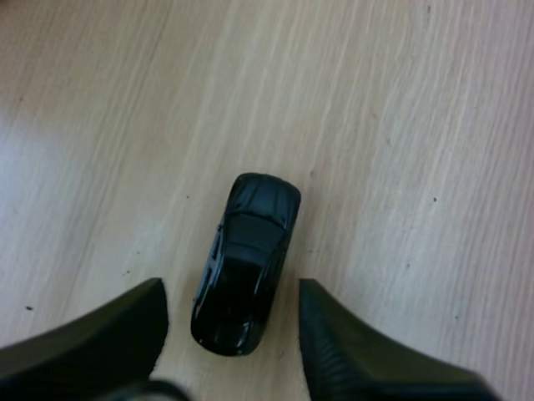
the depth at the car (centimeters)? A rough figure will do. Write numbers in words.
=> eleven centimetres
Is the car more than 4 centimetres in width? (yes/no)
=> no
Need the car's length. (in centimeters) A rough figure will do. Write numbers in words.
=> seven centimetres
